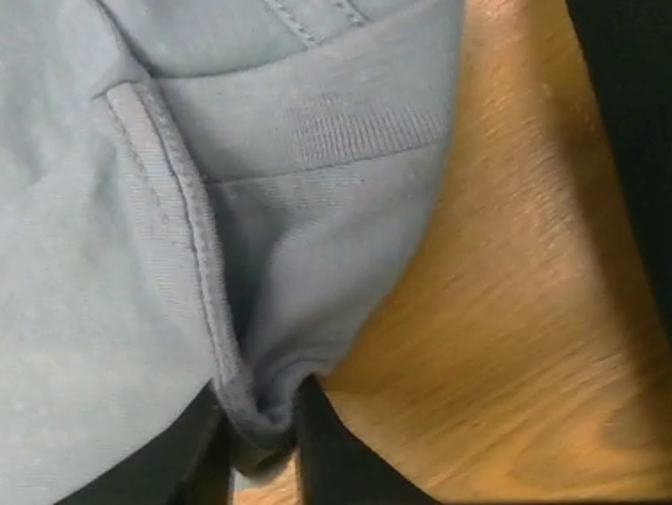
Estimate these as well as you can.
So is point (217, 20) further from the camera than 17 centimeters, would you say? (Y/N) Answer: N
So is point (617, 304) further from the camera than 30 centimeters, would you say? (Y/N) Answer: N
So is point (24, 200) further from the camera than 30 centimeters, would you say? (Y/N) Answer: N
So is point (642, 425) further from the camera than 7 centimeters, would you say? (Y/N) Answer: Y
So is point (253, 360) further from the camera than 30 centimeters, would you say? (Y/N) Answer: N
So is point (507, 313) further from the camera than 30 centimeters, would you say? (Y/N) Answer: N
